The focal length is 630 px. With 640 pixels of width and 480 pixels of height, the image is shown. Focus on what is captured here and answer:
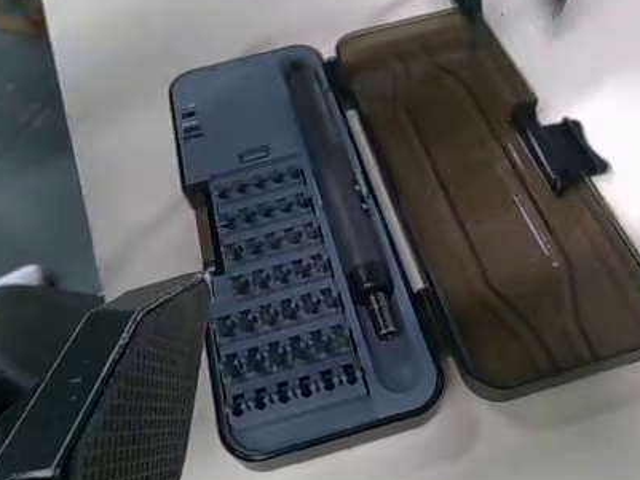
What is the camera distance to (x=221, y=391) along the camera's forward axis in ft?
0.743

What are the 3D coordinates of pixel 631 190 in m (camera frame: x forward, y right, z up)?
(0.270, 0.136, 0.022)

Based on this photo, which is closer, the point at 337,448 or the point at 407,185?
the point at 337,448

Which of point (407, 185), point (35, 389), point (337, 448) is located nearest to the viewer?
point (35, 389)

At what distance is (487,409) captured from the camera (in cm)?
22.2

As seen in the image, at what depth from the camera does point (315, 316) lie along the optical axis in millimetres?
238

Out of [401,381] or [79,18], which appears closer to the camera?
[401,381]

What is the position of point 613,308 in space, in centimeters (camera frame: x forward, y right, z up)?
(23.6, 11.2, -2.6)

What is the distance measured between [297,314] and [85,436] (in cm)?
17.9

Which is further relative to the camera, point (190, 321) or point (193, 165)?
point (193, 165)

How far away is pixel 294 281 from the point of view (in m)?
0.247

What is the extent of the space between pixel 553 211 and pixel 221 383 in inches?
6.01

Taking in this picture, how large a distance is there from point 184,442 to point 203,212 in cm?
20.1

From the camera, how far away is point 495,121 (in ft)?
0.963

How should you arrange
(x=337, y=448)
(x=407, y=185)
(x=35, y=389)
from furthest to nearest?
(x=407, y=185)
(x=337, y=448)
(x=35, y=389)

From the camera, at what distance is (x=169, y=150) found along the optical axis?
12.15 inches

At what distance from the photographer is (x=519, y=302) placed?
0.241 meters

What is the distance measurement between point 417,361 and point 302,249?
6.4 centimetres

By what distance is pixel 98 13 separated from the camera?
383 mm

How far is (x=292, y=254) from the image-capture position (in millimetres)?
255

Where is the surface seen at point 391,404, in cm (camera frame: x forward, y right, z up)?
(21.8, 2.5, -5.7)

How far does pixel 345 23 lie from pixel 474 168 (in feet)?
0.414

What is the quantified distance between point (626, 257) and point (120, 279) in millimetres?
209
